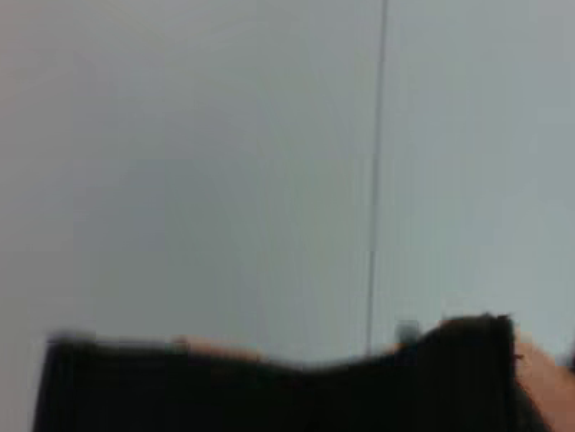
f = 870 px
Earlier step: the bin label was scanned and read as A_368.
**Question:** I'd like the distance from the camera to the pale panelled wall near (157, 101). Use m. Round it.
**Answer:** 0.52 metres

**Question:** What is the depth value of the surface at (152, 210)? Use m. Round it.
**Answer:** 0.53 metres

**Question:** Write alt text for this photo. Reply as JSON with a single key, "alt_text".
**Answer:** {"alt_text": "A blurry view of a plain pale grey surface with a thin dark vertical line, and a dark shape along the bottom edge."}

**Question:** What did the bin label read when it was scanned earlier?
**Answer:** A_368

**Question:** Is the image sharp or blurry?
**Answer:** Rather blurry and soft

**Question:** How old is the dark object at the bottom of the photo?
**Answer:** Can't tell from the photo

